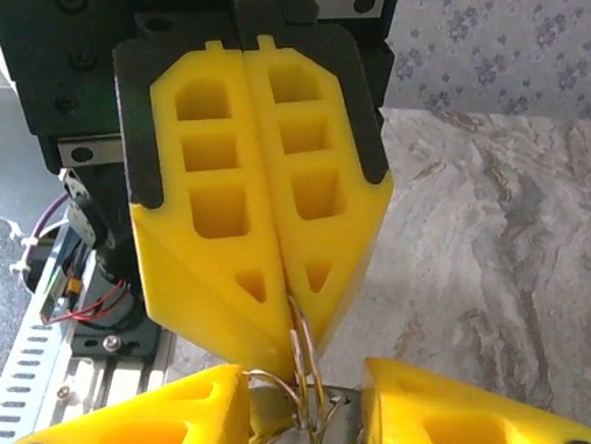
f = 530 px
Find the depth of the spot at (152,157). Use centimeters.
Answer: 9.7 cm
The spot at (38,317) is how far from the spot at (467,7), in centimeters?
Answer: 58.4 cm
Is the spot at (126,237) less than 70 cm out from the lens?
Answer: yes
